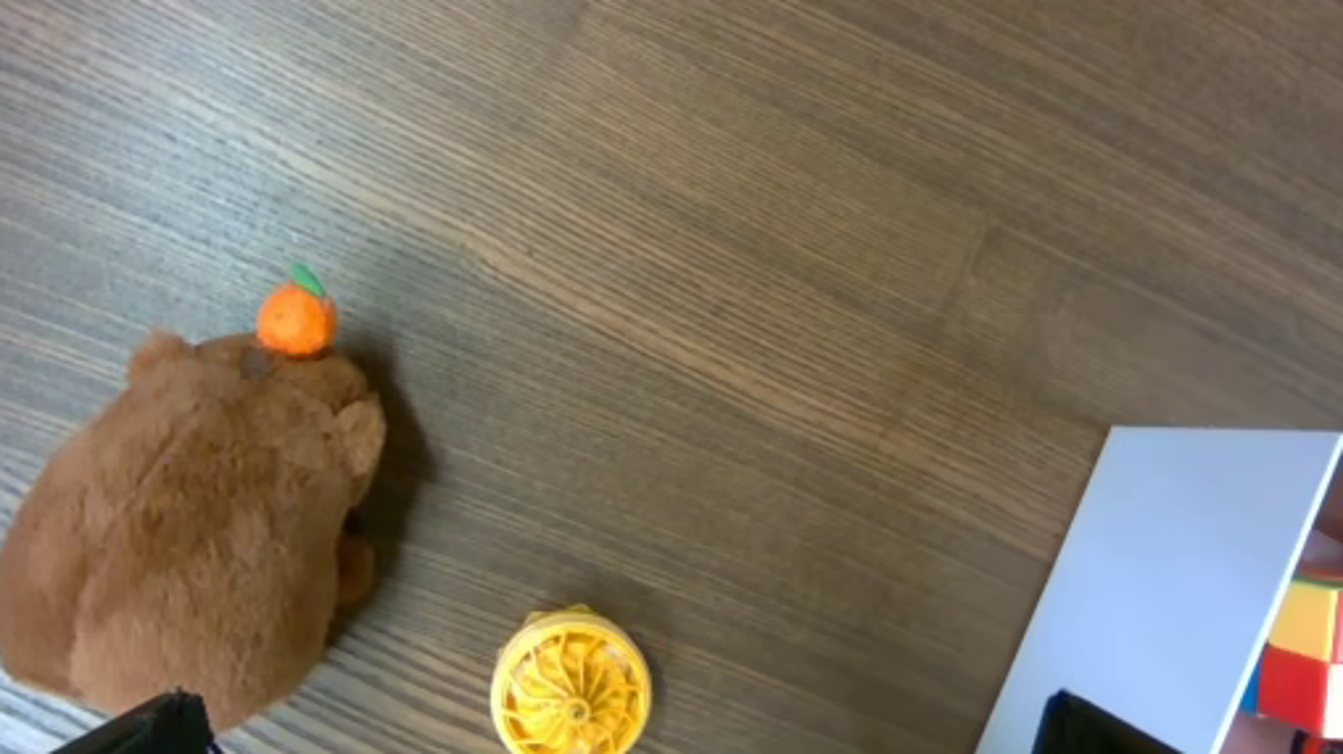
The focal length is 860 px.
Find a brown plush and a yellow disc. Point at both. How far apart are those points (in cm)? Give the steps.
Brown plush: at (183, 573), depth ≈ 19.9 cm
Yellow disc: at (568, 684), depth ≈ 26.9 cm
Gap in the image plane ≈ 9.7 cm
Depth gap = 26.9 - 19.9 = 7.0 cm
Total distance = √(gap in the image plane² + depth gap²) = √(9.7² + 7.0²) = 12.0 cm
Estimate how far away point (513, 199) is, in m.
0.291
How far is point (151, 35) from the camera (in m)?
0.275
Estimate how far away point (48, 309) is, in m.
0.272
